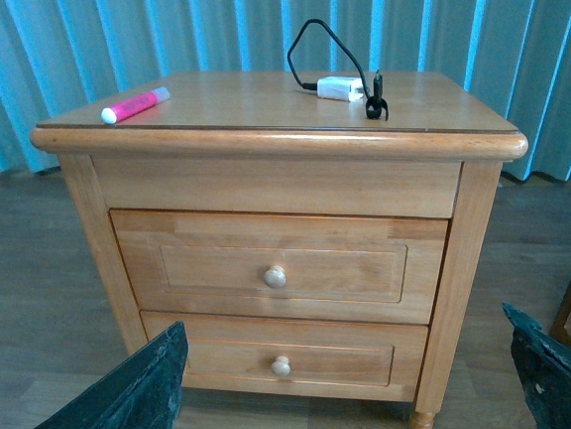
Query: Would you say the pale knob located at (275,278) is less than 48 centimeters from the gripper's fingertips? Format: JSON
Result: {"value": true}
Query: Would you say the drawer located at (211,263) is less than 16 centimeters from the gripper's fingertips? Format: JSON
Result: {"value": false}
